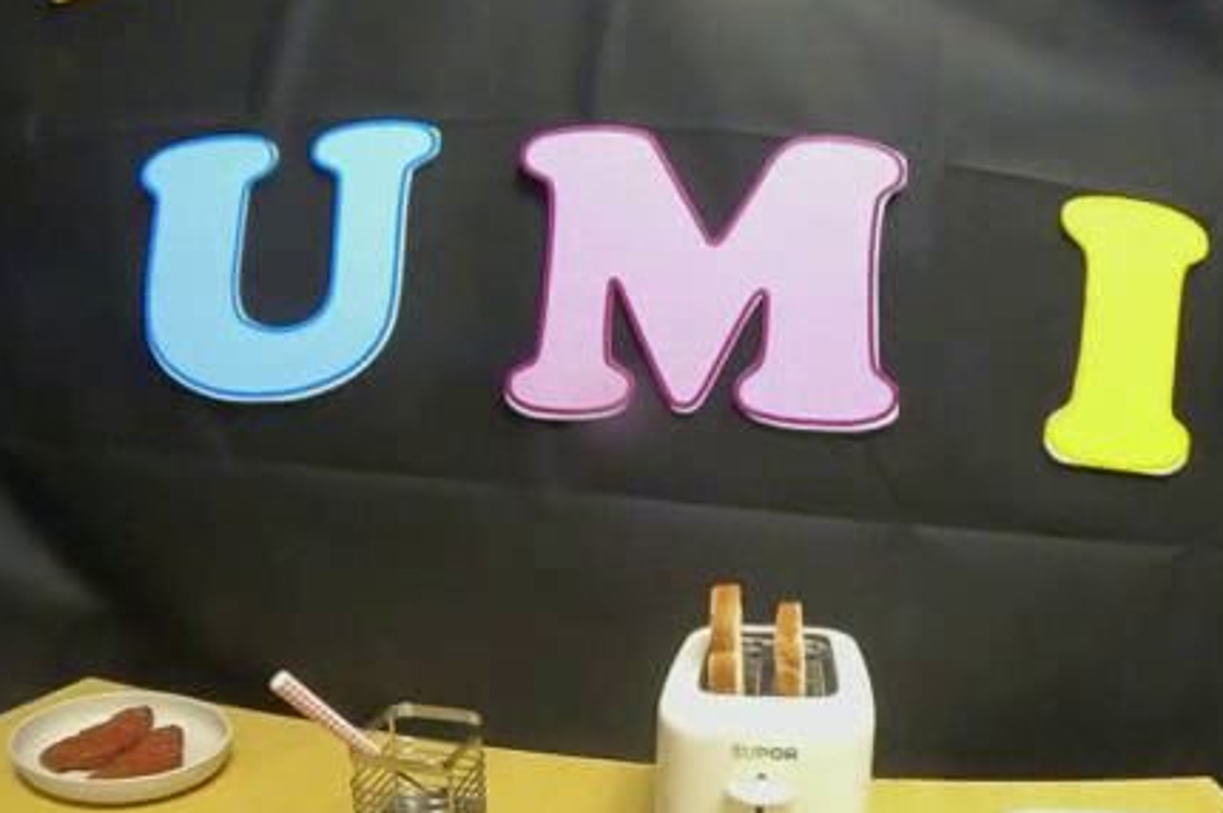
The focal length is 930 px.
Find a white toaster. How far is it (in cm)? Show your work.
Location: (766, 760)
Edges: (655, 778), (868, 784)
Size in pixels = √((868 - 655)² + (784 - 778)²) = 213 px
Physical size ≈ 11.7 cm
Distance = focal length · physical size / size in pixels = 930 · 11.7 / 213 = 51.1 cm
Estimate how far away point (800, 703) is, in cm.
50.5
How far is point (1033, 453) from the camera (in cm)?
80.6
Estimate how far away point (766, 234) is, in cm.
78.3
